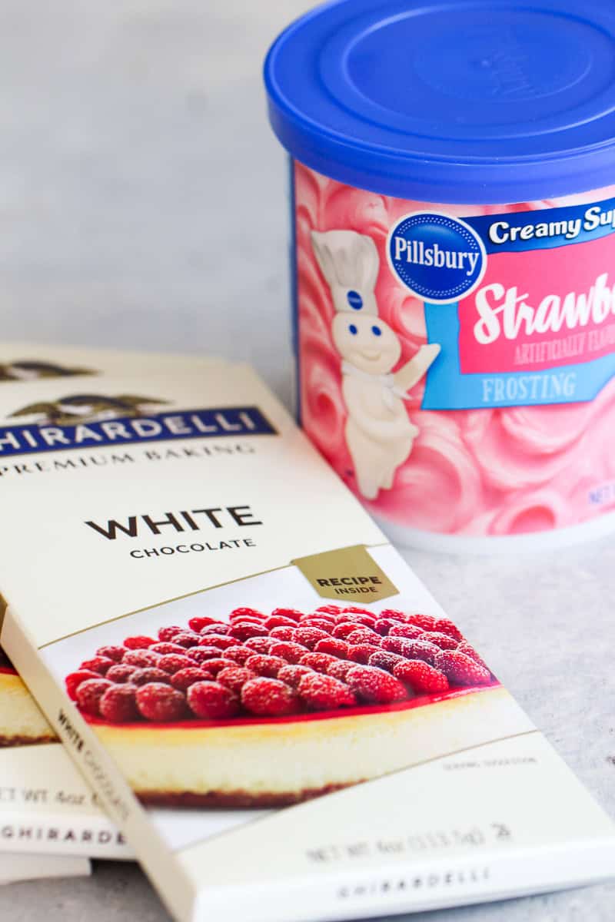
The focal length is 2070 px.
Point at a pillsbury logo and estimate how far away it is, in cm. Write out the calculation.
Position in the image: (436, 257)
Endpoints: (391, 230), (480, 281)
Size in pixels = √((480 - 391)² + (281 - 230)²) = 103 px
Actual size ≈ 2.3 cm
Distance from the camera = focal length × actual size / size in pixels = 2070 × 2.3 / 103 = 46.2 cm
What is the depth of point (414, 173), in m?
0.450
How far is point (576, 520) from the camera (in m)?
0.506
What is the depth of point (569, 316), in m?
0.471
